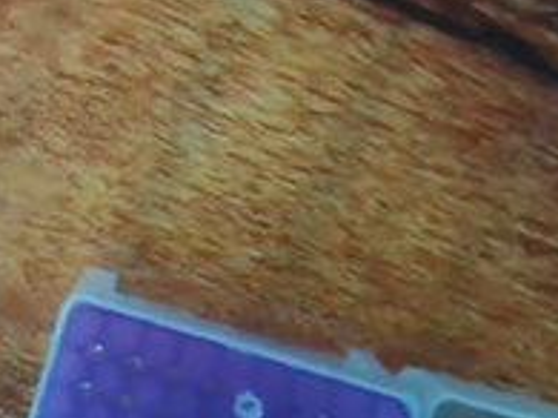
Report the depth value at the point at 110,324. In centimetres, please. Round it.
About 29 centimeters.

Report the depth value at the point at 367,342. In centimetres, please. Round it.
About 34 centimeters.

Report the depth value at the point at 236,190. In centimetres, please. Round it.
About 33 centimeters.

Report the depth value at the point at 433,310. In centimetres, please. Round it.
About 34 centimeters.

